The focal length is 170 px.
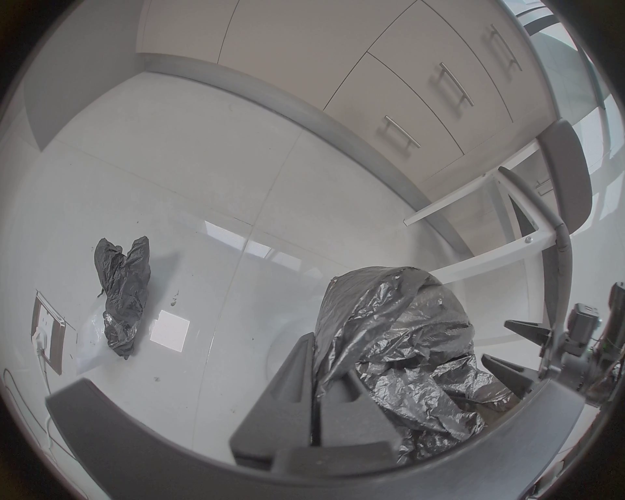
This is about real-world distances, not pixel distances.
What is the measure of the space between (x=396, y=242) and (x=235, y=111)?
2.315 feet

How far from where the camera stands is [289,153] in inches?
17.82

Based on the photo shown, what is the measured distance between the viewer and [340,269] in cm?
40.4

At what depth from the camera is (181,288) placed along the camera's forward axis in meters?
0.231

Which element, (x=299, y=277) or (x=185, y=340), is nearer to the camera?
(x=185, y=340)

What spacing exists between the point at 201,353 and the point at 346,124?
2.221ft

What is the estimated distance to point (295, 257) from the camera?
1.161ft

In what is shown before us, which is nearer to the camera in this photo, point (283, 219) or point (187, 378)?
point (187, 378)

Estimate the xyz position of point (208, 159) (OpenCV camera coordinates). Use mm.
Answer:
(-238, -210, 323)

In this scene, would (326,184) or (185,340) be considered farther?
(326,184)

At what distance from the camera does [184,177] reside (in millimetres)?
284

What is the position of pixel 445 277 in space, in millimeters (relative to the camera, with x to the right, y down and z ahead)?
(277, 56, 289)

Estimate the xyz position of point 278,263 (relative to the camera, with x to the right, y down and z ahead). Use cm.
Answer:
(-6.6, 2.7, 33.2)

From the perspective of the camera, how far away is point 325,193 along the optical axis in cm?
46.6

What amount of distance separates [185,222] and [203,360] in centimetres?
24.1

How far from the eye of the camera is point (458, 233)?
76.3 centimetres

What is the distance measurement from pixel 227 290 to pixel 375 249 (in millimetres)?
414

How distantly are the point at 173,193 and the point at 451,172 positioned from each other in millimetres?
842

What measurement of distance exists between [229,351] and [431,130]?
75.7cm

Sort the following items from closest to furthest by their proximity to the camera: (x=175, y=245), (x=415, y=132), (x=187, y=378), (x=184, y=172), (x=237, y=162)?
1. (x=187, y=378)
2. (x=175, y=245)
3. (x=184, y=172)
4. (x=237, y=162)
5. (x=415, y=132)

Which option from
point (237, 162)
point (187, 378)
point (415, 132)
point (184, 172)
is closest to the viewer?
point (187, 378)

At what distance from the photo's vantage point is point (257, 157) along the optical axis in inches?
15.49

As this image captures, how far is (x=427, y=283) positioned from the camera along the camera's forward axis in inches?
3.51
